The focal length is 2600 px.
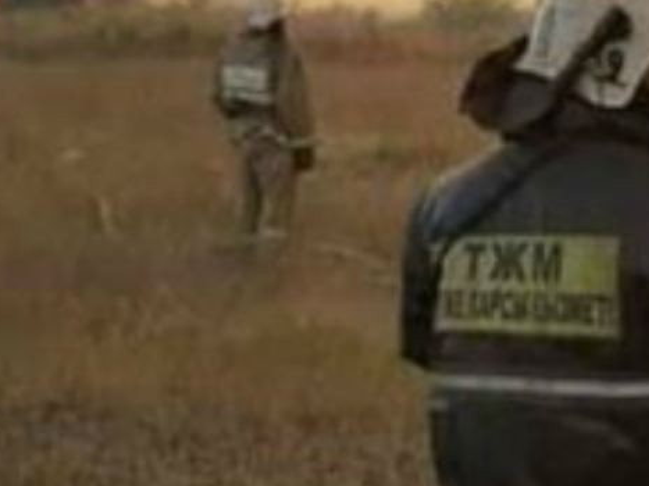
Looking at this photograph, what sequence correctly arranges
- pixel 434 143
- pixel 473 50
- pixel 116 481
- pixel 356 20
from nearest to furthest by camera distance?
1. pixel 116 481
2. pixel 434 143
3. pixel 473 50
4. pixel 356 20

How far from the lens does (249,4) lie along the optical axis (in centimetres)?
1416

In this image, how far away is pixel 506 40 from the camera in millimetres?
3613

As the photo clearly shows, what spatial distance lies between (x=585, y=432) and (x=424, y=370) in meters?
0.43

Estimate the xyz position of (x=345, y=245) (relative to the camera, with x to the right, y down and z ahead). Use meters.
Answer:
(0.12, 0.01, 15.03)

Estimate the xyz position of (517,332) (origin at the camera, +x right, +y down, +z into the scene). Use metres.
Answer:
(0.25, 0.12, 3.39)

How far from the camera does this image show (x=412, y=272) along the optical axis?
368cm

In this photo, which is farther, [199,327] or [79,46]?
[79,46]

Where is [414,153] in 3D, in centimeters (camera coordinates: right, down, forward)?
(75, -75, 2183)

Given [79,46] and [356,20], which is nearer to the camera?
[79,46]

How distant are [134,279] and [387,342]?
2.64m

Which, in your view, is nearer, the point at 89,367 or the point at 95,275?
the point at 89,367

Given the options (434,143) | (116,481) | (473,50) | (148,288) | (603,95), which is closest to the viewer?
(603,95)

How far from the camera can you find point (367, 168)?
20812 millimetres

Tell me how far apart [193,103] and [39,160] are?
8.12m

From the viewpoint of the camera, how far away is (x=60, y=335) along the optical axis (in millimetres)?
11053

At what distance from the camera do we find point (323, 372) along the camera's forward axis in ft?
32.5

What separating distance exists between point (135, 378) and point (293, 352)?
942 millimetres

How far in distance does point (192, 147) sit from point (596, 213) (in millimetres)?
19278

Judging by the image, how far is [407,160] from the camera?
21.3 meters

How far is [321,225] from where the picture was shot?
16.1 m

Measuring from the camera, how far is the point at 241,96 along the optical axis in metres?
14.3

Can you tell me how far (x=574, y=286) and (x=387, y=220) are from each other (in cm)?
1307
